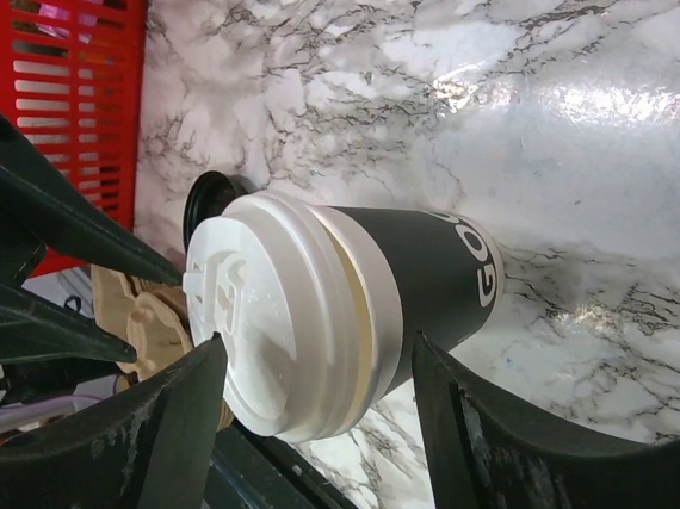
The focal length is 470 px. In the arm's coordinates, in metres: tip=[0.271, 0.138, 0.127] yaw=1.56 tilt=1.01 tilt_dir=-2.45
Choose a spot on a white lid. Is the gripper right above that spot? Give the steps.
White lid: pixel (266, 285)
Where the gripper would land: (318, 349)
Offset right in the picture ≈ -0.003 m
Offset up in the picture ≈ 0.023 m
Picture right, in the arm's axes = (cos(yaw), sin(yaw)) = (cos(1.56), sin(1.56)) = (0.011, 1.000)
Picture up, in the arm's axes = (-sin(yaw), cos(yaw)) = (-1.000, 0.011)
Move = offset right · picture right + offset up · picture up = -0.003 · (0.011, 1.000) + 0.023 · (-1.000, 0.011) = (-0.023, -0.003) m
New position = tip + move = (0.271, 0.138) + (-0.023, -0.003) = (0.248, 0.135) m
Distance to move = √((-0.023)² + (-0.003)²) = 0.023 m
Lined up (within 0.02 m)? 0.023 ≥ 0.02, so no
